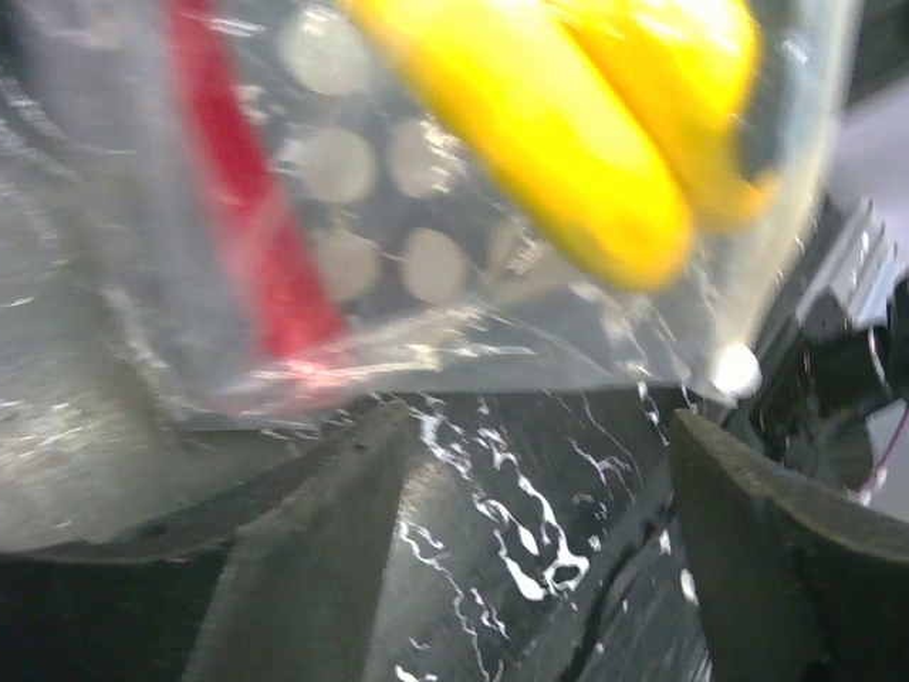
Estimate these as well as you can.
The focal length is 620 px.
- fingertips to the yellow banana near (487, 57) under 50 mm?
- no
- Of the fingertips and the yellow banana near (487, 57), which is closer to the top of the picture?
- the yellow banana near (487, 57)
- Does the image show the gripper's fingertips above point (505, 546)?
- yes
